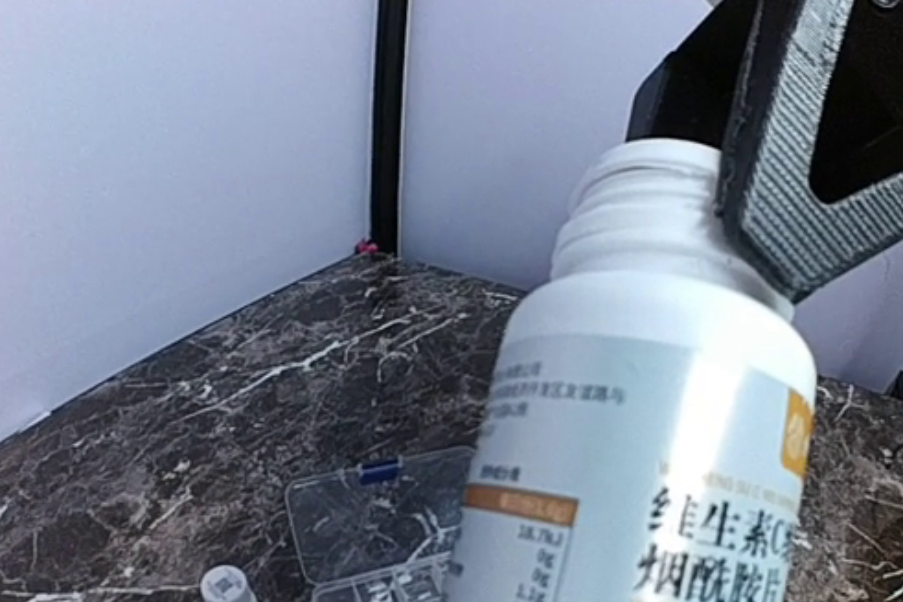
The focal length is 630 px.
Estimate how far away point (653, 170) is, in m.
0.09
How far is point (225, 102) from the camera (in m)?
0.57
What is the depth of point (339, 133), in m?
0.76
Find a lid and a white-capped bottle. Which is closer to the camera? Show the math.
Lid: at (376, 516), depth ≈ 40.9 cm
White-capped bottle: at (618, 577), depth ≈ 6.6 cm
Compare the depths: 6.6 < 40.9
Answer: white-capped bottle
